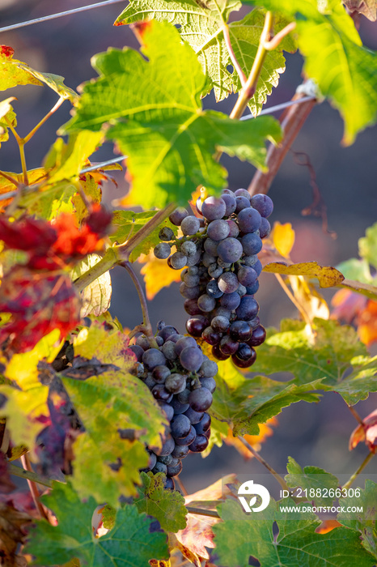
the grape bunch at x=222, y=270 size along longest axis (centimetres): 11.2
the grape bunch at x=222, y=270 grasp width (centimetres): 6.7
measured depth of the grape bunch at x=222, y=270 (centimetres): 46.4
